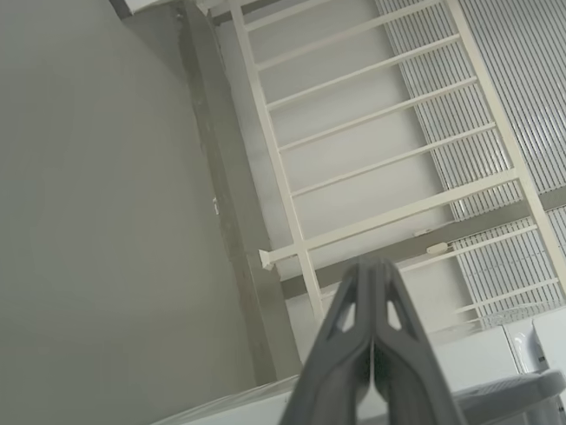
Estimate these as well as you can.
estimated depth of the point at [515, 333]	0.45 m
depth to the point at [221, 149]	1.51 m
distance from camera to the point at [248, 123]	1.62 m
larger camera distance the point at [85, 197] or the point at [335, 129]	the point at [335, 129]
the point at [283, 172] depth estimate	1.51 m
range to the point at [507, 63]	1.27 m
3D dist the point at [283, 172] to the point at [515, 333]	1.13 m
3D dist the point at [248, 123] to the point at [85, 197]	0.76 m
